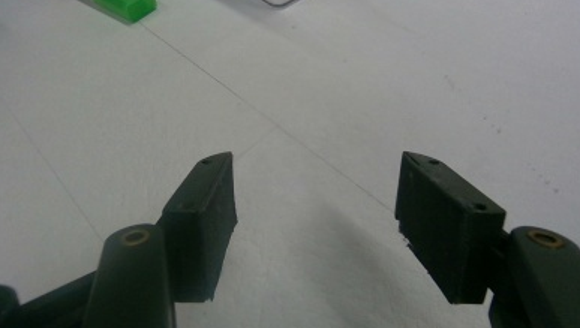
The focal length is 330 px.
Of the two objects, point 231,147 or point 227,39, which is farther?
point 227,39

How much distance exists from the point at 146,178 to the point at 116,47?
0.347 ft

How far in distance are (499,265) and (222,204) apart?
66mm

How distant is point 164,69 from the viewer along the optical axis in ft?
0.628

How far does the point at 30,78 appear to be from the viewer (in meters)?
0.190

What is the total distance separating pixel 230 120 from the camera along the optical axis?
0.169m

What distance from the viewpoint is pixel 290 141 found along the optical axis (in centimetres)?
16.1

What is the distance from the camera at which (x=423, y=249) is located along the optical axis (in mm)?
87

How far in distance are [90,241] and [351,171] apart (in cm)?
11.7

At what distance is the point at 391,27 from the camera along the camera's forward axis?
0.208 m

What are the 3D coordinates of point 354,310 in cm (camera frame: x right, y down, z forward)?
(2.4, 5.4, 12.0)

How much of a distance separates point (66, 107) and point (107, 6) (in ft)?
0.282

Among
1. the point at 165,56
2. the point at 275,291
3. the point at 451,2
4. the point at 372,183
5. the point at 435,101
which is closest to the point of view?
the point at 275,291

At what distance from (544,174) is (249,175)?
13.5 centimetres

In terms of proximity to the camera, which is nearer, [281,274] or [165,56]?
[281,274]

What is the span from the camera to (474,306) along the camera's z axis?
12.0 centimetres

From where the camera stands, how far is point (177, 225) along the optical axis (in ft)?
0.227

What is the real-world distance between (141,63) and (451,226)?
0.190 metres

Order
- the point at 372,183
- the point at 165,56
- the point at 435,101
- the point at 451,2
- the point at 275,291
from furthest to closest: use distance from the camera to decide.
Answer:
the point at 451,2 → the point at 165,56 → the point at 435,101 → the point at 372,183 → the point at 275,291

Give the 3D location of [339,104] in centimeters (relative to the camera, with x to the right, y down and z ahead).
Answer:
(2.6, -3.2, 17.4)

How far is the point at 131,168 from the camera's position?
0.509ft

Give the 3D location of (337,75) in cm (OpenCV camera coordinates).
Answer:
(2.7, -5.0, 18.5)
